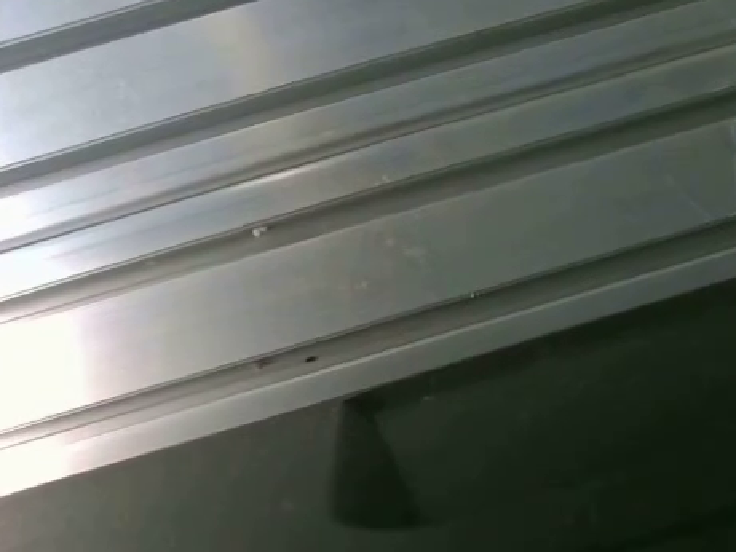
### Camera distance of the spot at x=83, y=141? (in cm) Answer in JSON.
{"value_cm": 19.8}

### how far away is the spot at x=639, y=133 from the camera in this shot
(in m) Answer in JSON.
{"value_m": 0.207}

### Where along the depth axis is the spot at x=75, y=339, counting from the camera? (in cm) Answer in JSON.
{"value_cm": 19.4}

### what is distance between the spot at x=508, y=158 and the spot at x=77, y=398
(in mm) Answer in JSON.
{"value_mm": 155}

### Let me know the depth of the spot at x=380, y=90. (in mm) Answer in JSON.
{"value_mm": 204}

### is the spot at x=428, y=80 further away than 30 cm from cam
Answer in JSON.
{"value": false}

